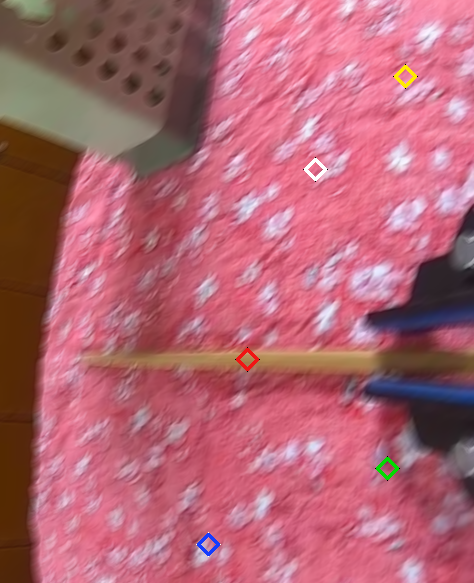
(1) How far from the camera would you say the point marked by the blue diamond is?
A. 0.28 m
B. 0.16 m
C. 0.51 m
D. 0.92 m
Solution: B. 0.16 m
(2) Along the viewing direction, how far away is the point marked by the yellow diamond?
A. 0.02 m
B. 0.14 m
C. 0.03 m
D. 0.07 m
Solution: B. 0.14 m
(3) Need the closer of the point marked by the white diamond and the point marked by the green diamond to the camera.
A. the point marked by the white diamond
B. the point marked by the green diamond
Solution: B. the point marked by the green diamond
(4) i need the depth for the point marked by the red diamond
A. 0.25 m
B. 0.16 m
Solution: B. 0.16 m
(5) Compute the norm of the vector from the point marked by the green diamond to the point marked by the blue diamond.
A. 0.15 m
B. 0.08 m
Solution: B. 0.08 m
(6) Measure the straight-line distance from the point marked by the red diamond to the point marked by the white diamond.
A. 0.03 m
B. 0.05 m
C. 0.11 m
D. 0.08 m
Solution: D. 0.08 m
